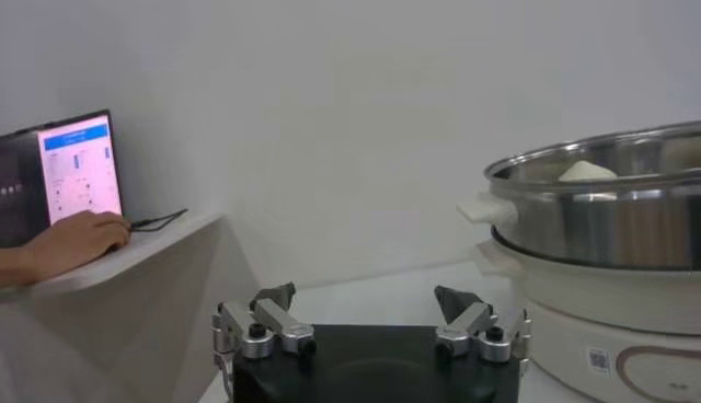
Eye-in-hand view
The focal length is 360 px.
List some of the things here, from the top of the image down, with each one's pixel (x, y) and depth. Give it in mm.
stainless steel steamer pot: [648, 217], 261 mm
black cable: [137, 226], 743 mm
white electric cooker: [598, 239], 285 mm

